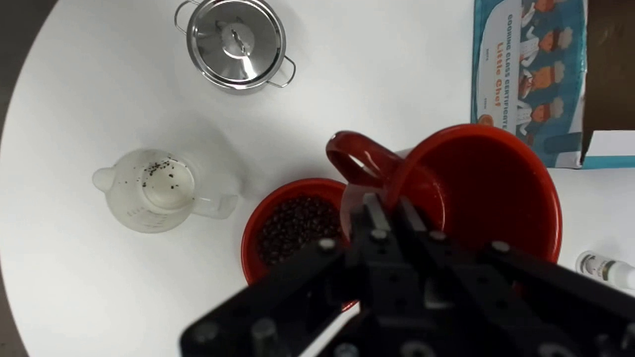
Counting objects from the left edge of the photo, would the red mug be counted before the plastic jug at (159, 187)? Format: JSON
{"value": "no"}
Moving the plastic jug and the red mug only sideways so that one eclipses the other as seen from the camera, which gets eclipsed, the red mug or the plastic jug? Format: JSON
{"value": "the plastic jug"}
Suppose the plastic jug slid a tiny bit left within the picture. Would its on-screen distance from the red mug grow? Format: JSON
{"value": "yes"}
With +z pointing forward from the camera, does the red mug have the greater z coordinate compared with the plastic jug? Format: JSON
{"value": "no"}
